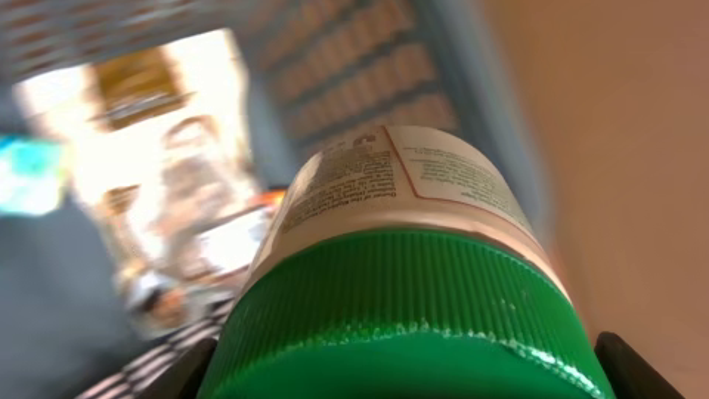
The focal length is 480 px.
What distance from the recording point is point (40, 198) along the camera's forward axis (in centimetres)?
36.3

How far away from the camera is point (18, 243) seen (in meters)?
0.377

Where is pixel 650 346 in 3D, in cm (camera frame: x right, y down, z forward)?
(43.2, 21.5, 66.6)

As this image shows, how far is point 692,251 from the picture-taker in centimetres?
56.5

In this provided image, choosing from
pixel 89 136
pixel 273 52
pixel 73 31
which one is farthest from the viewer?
pixel 273 52

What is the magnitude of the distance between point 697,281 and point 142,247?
2.081ft

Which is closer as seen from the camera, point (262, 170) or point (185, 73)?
point (185, 73)

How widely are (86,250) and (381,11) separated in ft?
0.967

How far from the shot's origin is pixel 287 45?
1.335 feet

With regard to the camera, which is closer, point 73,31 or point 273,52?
point 73,31

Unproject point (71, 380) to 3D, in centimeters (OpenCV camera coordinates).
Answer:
(-21.5, 13.8, 38.2)

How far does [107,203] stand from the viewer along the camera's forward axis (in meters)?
0.399

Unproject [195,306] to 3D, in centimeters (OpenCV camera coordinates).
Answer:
(-13.0, 8.8, 40.7)

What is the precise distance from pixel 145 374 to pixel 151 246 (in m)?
0.100

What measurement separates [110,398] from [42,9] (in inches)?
10.26

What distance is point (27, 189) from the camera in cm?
35.9

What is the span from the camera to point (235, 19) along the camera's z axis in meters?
0.419

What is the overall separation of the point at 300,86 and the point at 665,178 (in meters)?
0.455

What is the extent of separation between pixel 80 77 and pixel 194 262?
0.170 metres

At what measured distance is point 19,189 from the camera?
0.357 metres

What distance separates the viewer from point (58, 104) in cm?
38.6

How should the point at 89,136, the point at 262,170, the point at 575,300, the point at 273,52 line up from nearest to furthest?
the point at 89,136 → the point at 273,52 → the point at 262,170 → the point at 575,300

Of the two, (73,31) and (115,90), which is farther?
(115,90)
